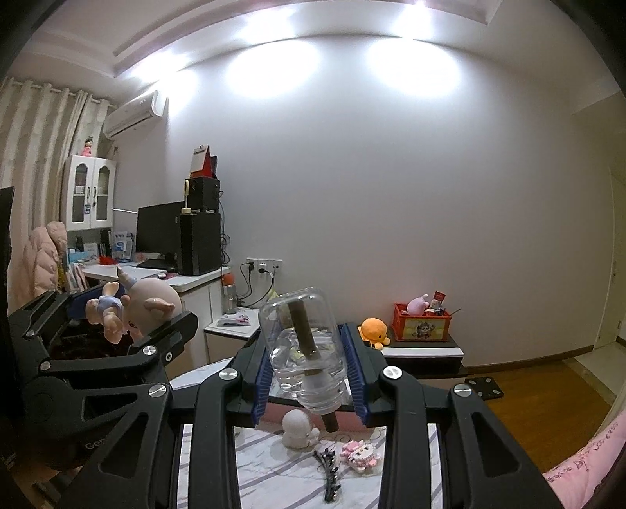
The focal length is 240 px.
Q: For this image, determine the depth of pixel 126,208. (Unit: feet) No need to be exact. Just the number.
A: 6
Q: Report the depth value at pixel 217,167. (Unit: feet) No need to be exact. Just the number.
A: 5
Q: Estimate depth: pixel 397,230. (Unit: feet) No need to be exact. Just the number.
A: 5
Q: Estimate depth: pixel 456,336. (Unit: feet) No need to be exact. Just the number.
A: 5
Q: How far into the scene is pixel 409,246, counting from the camera, in feet? No need to be exact. Just the number.
A: 5
